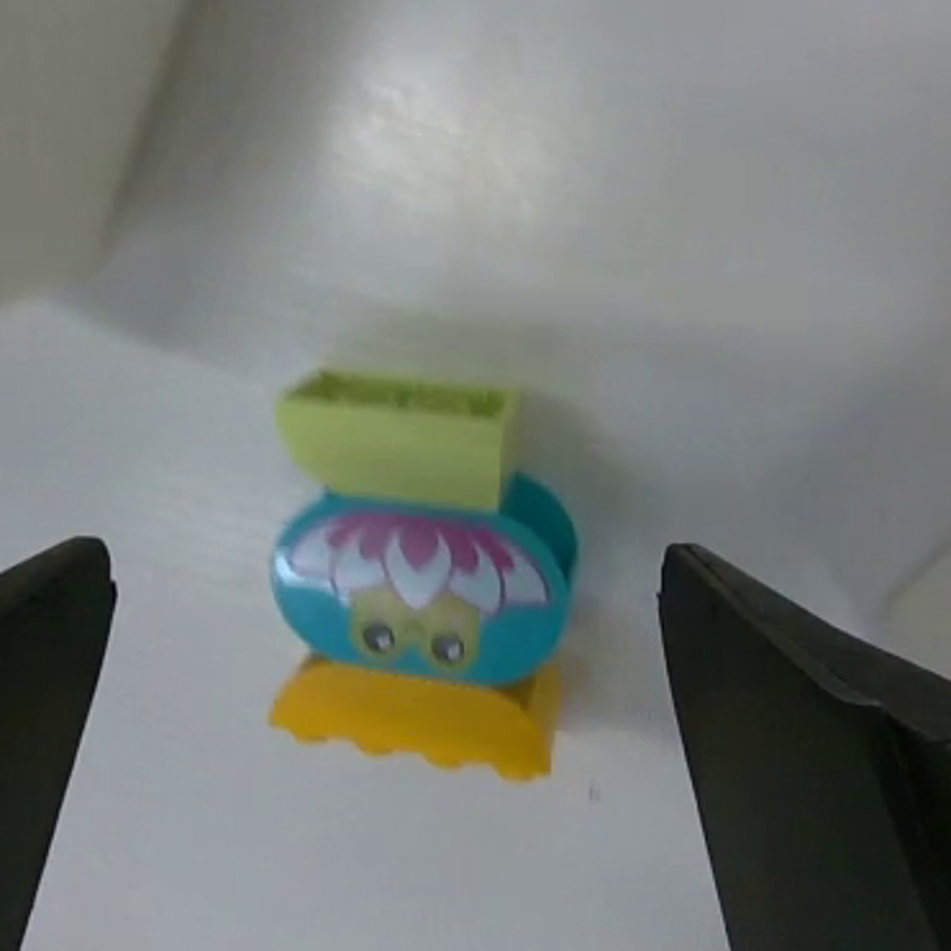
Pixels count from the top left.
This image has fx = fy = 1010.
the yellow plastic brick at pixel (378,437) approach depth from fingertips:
5.0 centimetres
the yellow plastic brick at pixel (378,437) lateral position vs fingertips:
left by 0.3 centimetres
